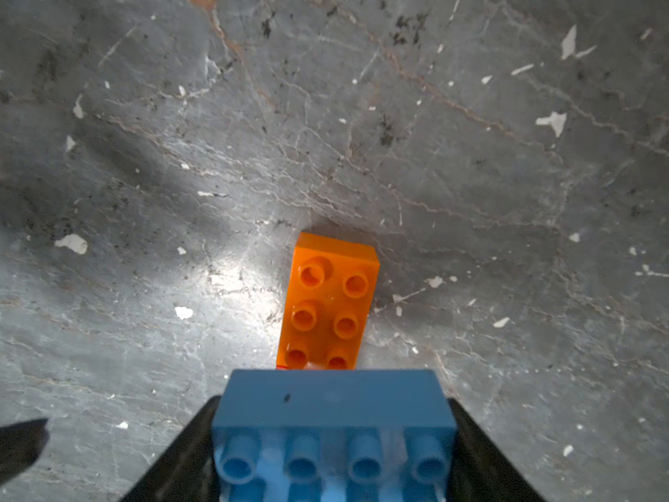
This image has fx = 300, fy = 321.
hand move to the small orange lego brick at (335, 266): left by 2 millimetres; up by 30 millimetres; forward by 32 millimetres
